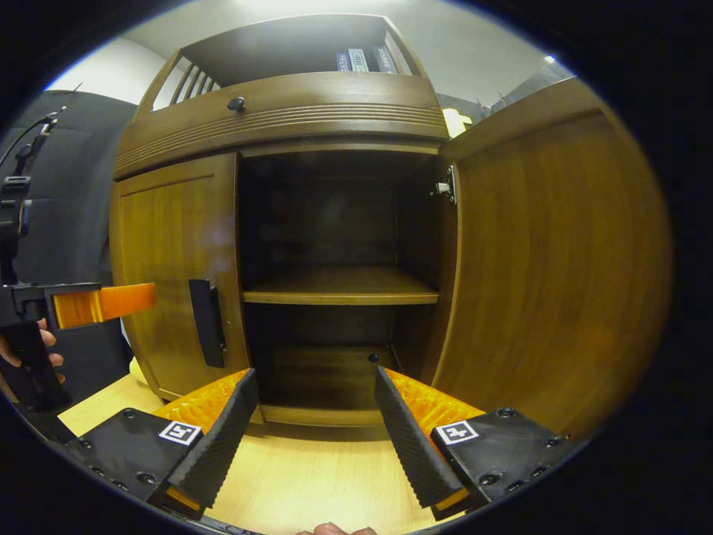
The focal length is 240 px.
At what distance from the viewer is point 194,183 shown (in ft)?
0.836

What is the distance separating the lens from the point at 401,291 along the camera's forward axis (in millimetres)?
340

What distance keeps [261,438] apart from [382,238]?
0.656 meters

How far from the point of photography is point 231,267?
279 mm

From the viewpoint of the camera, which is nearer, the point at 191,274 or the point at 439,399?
the point at 439,399

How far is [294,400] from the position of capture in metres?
0.427

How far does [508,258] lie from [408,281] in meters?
0.230

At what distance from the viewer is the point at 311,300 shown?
1.025 feet

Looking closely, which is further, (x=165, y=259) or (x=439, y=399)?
(x=165, y=259)

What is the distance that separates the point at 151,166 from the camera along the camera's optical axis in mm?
238

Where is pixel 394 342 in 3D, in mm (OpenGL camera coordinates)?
(114, -241, -649)

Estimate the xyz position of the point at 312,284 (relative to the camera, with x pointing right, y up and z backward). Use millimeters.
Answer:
(-71, -31, -380)

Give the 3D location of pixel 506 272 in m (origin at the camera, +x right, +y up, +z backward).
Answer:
(0.137, -0.004, -0.184)

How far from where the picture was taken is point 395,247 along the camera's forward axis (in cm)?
65.5

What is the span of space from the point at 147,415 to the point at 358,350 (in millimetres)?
678

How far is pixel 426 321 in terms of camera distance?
38.3cm

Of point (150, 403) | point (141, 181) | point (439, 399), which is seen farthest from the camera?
point (150, 403)

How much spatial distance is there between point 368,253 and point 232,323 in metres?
0.440

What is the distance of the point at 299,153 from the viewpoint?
28.5cm

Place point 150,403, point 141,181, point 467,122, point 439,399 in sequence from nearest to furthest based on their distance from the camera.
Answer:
point 439,399 → point 141,181 → point 150,403 → point 467,122

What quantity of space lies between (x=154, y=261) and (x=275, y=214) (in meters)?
0.395

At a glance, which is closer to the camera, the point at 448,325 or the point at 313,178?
the point at 448,325

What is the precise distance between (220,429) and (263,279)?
0.355 m
